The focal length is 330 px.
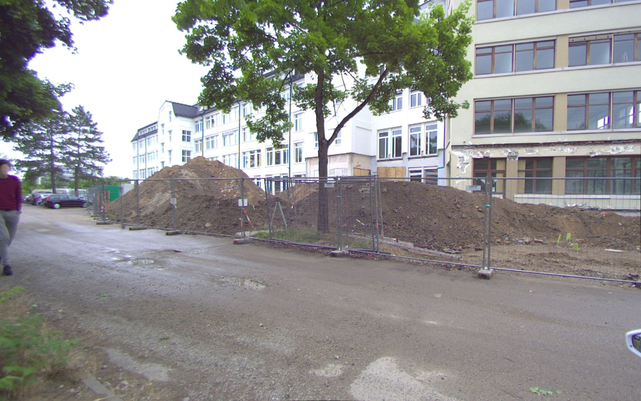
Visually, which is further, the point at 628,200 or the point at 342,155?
the point at 342,155

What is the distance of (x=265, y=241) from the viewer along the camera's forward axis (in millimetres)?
10338

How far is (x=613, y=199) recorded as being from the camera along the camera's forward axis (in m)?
22.0

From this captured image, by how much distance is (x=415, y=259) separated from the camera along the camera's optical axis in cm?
817

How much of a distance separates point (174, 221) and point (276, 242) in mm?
6723

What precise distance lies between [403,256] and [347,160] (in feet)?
87.1

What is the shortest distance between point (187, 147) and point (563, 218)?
217ft

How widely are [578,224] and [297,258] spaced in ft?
41.0

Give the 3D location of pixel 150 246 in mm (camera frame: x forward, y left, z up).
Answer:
(8941, 4696, -1131)

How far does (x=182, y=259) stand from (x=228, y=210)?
6.32m

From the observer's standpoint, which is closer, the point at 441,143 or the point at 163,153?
the point at 441,143

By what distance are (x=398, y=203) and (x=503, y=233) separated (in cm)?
408

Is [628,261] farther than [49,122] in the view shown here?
No

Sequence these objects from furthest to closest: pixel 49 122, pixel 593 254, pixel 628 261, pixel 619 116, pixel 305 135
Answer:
pixel 49 122 > pixel 305 135 > pixel 619 116 > pixel 593 254 > pixel 628 261

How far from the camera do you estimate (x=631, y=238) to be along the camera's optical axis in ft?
41.4

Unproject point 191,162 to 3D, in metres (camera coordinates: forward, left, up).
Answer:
(22.67, 9.06, 2.67)

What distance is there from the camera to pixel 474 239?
11256 mm

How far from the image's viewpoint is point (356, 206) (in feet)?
43.4

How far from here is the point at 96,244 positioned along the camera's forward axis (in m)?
9.06

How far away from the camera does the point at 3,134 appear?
48.5ft

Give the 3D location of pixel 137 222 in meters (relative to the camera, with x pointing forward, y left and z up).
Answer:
(15.06, 8.49, -0.87)

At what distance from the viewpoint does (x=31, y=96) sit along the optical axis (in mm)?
13342

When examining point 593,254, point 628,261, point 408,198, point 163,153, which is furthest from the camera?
point 163,153
